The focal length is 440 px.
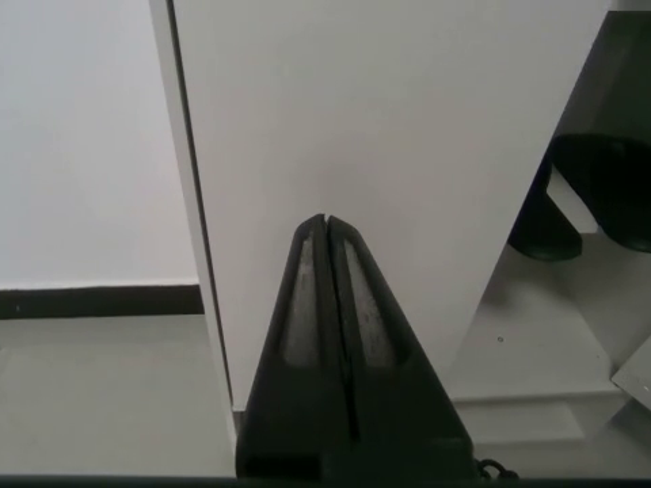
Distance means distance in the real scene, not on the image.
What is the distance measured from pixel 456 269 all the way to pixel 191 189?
0.815 feet

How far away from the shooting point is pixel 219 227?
345mm

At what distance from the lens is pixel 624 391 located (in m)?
0.61

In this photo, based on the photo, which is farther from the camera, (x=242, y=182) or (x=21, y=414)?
(x=21, y=414)

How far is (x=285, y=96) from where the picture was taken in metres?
0.28

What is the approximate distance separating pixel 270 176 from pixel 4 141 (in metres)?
0.50

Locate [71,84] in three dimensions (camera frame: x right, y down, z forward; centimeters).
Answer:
(-33.0, -20.7, 54.5)

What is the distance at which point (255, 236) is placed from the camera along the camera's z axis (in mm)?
357

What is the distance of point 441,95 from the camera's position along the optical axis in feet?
0.99

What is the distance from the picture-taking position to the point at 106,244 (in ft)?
2.36

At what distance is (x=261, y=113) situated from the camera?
0.942 feet

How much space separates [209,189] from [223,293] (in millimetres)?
113

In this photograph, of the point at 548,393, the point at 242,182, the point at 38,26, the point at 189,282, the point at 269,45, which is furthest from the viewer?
the point at 189,282

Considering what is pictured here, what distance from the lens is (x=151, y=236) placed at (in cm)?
72.1

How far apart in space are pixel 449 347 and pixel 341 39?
1.177ft

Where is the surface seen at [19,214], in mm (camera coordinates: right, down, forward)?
(-490, -47, 664)

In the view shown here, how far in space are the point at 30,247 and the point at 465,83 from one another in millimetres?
729

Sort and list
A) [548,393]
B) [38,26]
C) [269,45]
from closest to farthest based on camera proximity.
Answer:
[269,45]
[38,26]
[548,393]

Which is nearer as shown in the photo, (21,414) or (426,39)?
(426,39)

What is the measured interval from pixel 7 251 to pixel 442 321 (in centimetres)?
70.8

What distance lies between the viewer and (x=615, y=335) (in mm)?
641

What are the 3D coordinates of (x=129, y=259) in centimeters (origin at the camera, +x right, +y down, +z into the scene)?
(-34.4, 2.7, 74.6)

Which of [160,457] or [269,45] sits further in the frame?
[160,457]
